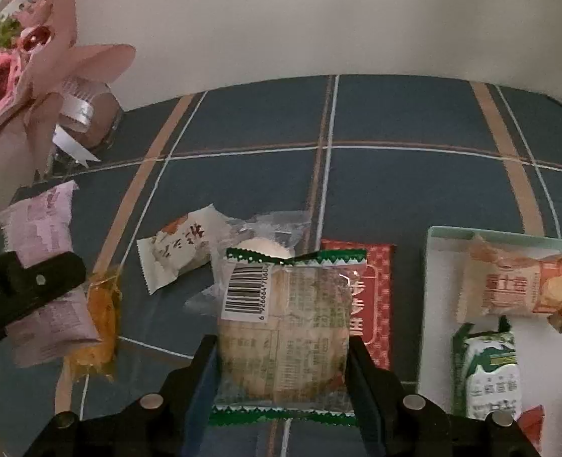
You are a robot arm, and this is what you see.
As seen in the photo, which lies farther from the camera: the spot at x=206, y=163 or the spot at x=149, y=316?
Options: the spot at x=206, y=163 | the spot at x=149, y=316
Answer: the spot at x=206, y=163
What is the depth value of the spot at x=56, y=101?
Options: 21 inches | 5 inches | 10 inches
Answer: 10 inches
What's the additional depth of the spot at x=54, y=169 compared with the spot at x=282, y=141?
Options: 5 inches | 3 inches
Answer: 5 inches
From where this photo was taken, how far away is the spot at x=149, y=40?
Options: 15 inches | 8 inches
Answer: 15 inches
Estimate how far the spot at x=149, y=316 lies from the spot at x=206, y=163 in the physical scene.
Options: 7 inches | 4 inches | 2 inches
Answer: 7 inches
